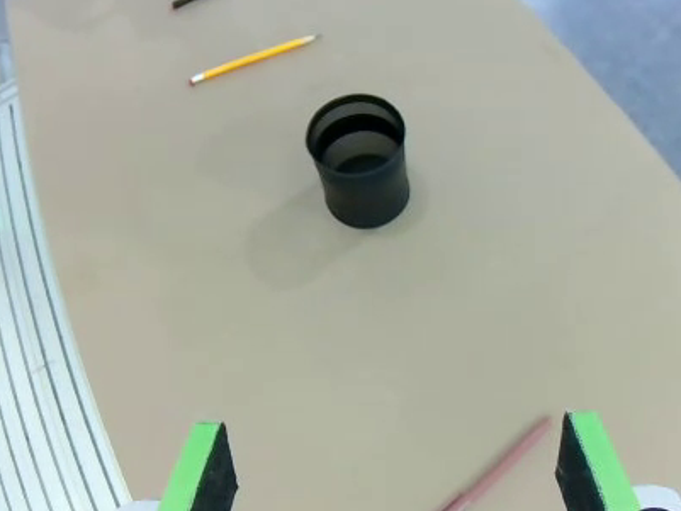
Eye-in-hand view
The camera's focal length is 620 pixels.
Of the surface at <393, 90> and the dark red pen seen at <488, 477>, the shallower in depth is the dark red pen seen at <488, 477>.
The surface at <184, 7> and the dark red pen seen at <488, 477> sit about 65.0 cm from each other.
The picture puts the surface at <585, 50> at a depth of 177.0 cm.
Looking at the surface at <520, 95> and the surface at <184, 7>, what sits nearer the lens is the surface at <520, 95>.
Of the surface at <257, 124> and the surface at <303, 330>, the shallower in depth is the surface at <303, 330>.
From the viewpoint of this photo, the surface at <101, 333> is 57.1 cm away.
